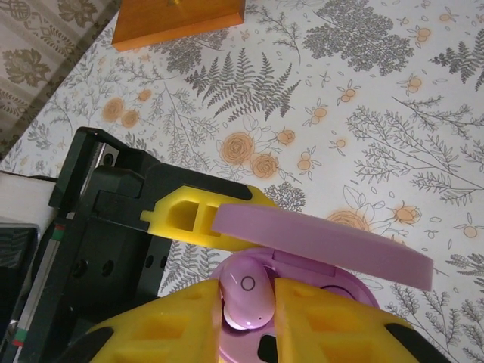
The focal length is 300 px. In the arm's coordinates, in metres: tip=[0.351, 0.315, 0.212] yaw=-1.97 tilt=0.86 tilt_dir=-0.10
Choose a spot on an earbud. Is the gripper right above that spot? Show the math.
Earbud: at (247, 293)
Spot straight below the gripper: (247, 293)
Gap right in the picture ~ 0.003 m
Gap up in the picture ~ 0.000 m
Picture right, in the arm's axes = (cos(yaw), sin(yaw)) = (cos(-1.97), sin(-1.97)) = (-0.389, -0.921)
Picture up, in the arm's axes = (-sin(yaw), cos(yaw)) = (0.921, -0.389)
Move = gap right * picture right + gap up * picture up = 0.003 * (-0.389, -0.921) + 0.000 * (0.921, -0.389) = (-0.001, -0.003) m
New position = tip + move = (0.351, 0.315) + (-0.001, -0.003) = (0.350, 0.312) m
Length of the move = sqrt((-0.001)**2 + (-0.003)**2) = 0.003 m
Lined up (within 0.02 m)? 0.003 < 0.02, so yes
